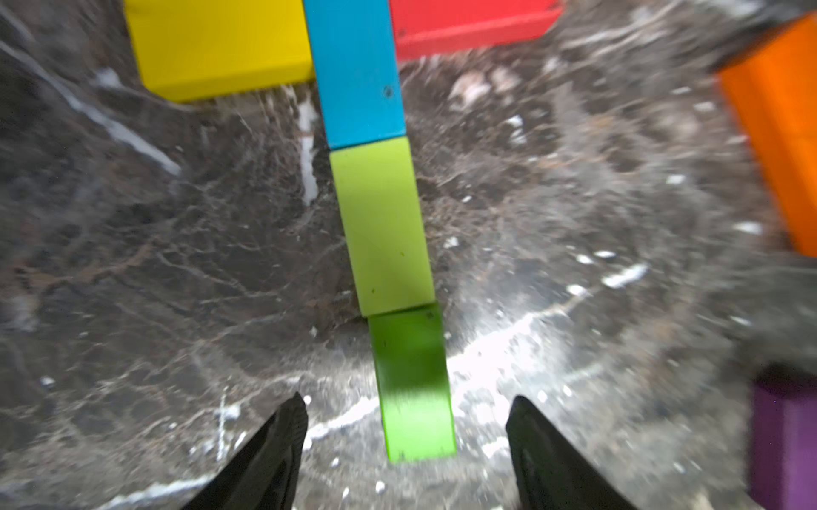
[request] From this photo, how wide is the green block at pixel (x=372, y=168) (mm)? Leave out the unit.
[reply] 29
